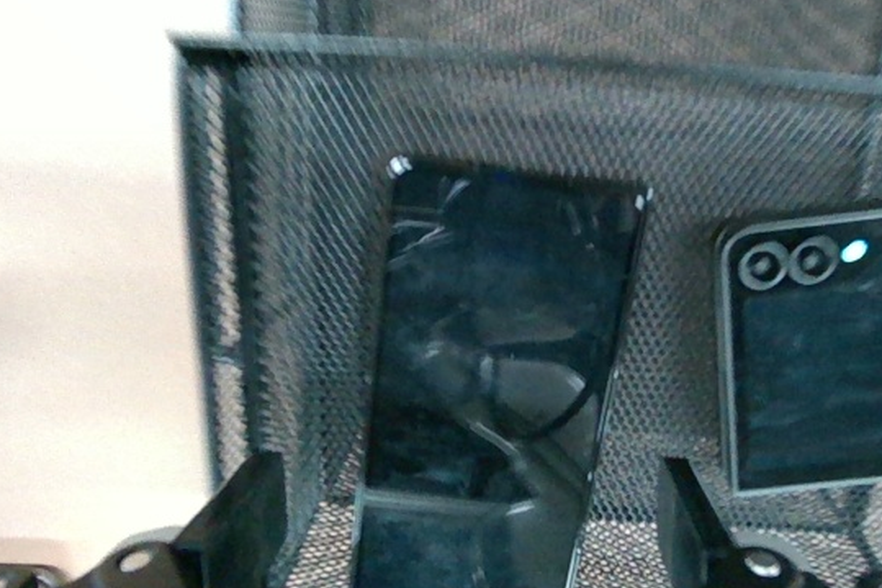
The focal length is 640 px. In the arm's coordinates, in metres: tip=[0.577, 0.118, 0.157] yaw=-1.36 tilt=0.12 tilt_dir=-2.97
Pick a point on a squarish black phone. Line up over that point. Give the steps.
Squarish black phone: pixel (858, 346)
Where the gripper would land: (482, 425)
Error right in the image ≈ 0.106 m
Error up in the image ≈ 0.026 m
Image right, in the arm's axes = (cos(yaw), sin(yaw)) = (cos(-1.36), sin(-1.36)) = (0.209, -0.978)
Image up, in the arm's axes = (-sin(yaw), cos(yaw)) = (0.978, 0.209)
Move = error right × image right + error up × image up = 0.106 × (0.209, -0.978) + 0.026 × (0.978, 0.209) = (0.048, -0.098) m
New position = tip + move = (0.577, 0.118) + (0.048, -0.098) = (0.625, 0.020) m
Length of the move = √(0.048² + (-0.098)²) = 0.109 m
Already lined up (within 0.02 m)? 0.109 ≥ 0.02, so no
